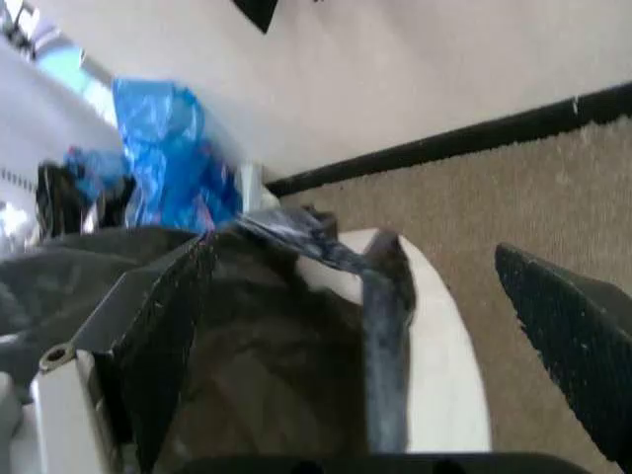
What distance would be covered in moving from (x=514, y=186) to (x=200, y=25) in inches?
22.32

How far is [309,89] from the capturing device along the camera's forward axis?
1.943 feet

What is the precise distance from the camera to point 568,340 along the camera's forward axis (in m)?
0.09

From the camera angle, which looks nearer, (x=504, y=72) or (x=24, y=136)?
(x=504, y=72)

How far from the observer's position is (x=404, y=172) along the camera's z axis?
2.264ft

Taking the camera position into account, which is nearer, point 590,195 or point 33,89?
point 590,195

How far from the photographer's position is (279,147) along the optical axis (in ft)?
2.52

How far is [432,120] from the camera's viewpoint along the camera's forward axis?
1.886 ft

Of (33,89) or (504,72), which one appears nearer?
(504,72)

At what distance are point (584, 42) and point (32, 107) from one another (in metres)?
1.41

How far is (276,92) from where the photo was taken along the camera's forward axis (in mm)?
622

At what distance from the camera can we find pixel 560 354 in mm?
90

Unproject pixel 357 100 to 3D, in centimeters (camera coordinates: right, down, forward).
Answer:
(8.2, -19.0, 58.2)

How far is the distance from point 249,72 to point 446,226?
42.7cm

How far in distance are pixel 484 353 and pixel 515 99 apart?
29.9 centimetres

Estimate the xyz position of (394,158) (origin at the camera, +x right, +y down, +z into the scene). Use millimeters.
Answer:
(173, -129, 679)

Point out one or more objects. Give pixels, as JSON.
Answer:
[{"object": "trash bin", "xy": [449, 364]}]

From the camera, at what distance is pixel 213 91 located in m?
0.67
